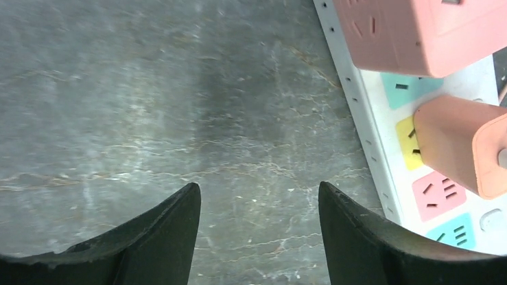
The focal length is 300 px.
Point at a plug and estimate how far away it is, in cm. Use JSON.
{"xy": [466, 128], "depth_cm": 13.3}
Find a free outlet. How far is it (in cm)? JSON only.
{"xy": [440, 195], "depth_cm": 18.9}
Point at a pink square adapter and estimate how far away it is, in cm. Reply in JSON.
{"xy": [420, 31], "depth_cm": 9.5}
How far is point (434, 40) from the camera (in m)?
0.095
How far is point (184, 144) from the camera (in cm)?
18.5
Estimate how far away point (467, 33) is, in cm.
9.6
